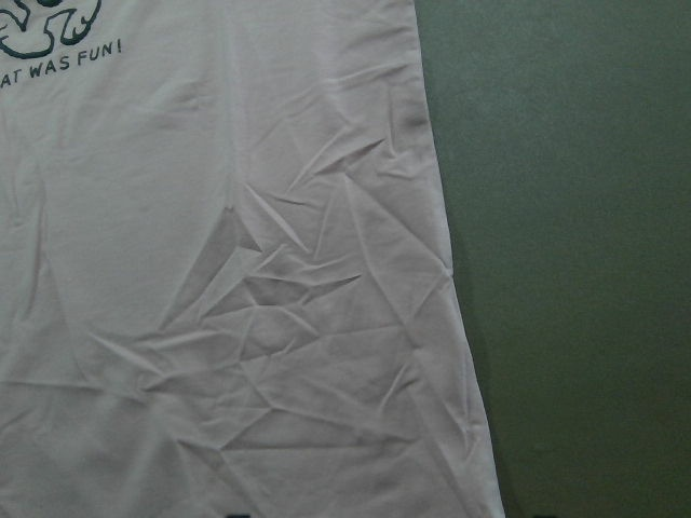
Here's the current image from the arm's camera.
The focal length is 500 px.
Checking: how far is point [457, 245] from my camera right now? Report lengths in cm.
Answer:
Roughly 24.4 centimetres
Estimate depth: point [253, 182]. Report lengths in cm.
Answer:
Roughly 27.2 centimetres
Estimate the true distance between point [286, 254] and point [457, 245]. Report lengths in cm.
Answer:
Roughly 8.6 centimetres
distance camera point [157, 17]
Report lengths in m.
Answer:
Roughly 0.316 metres
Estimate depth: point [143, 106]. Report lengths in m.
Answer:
Roughly 0.301 metres
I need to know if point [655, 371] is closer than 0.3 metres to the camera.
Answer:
Yes
